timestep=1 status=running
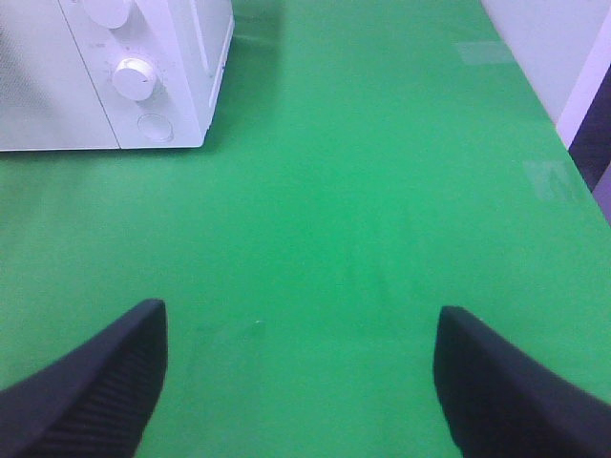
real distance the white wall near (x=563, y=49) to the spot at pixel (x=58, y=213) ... 57.2 centimetres
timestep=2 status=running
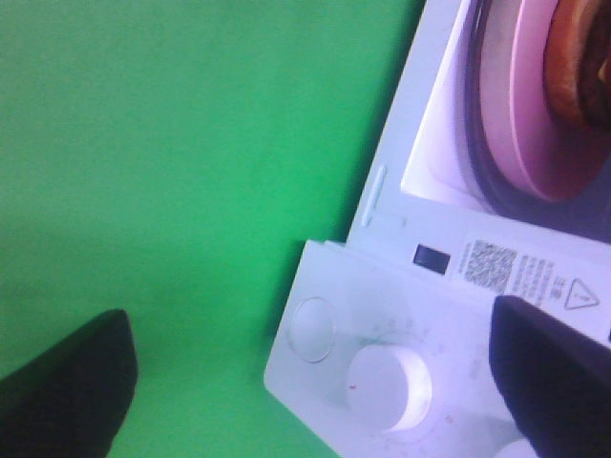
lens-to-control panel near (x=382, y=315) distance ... 23.5 centimetres
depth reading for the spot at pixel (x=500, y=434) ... 18.8 centimetres
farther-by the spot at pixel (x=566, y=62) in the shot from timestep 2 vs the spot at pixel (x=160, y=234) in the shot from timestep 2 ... 7.5 centimetres
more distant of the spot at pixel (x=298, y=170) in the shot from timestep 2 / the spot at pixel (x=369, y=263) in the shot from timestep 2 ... The spot at pixel (x=298, y=170) in the shot from timestep 2
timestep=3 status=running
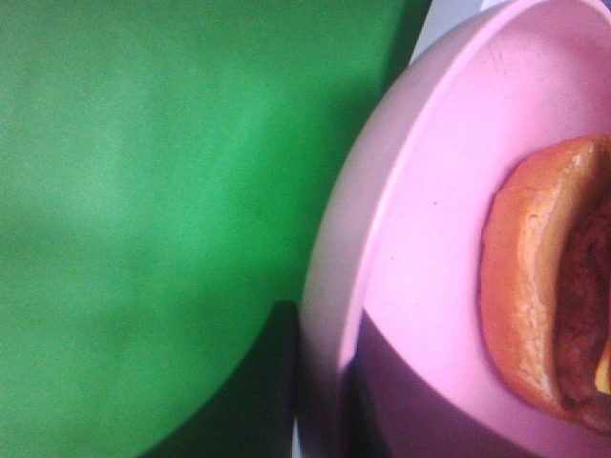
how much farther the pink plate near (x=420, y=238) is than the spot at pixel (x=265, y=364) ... 5.8 centimetres
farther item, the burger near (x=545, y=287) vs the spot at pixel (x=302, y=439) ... The burger near (x=545, y=287)
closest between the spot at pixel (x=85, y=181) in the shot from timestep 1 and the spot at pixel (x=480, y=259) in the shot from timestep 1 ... The spot at pixel (x=480, y=259) in the shot from timestep 1
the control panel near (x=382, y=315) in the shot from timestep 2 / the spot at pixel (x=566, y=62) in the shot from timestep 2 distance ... 21.6 centimetres
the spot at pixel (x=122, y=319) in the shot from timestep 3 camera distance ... 16.8 centimetres
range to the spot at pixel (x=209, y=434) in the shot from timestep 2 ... 30.7 centimetres
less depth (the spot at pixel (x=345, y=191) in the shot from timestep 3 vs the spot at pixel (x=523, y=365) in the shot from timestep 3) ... The spot at pixel (x=345, y=191) in the shot from timestep 3
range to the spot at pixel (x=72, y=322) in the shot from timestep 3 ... 15.8 centimetres
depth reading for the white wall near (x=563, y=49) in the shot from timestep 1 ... 54.3 centimetres
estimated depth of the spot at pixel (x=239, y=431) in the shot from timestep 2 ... 32.5 centimetres
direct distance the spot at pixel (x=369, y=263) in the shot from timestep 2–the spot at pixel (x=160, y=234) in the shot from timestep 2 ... 10.8 centimetres
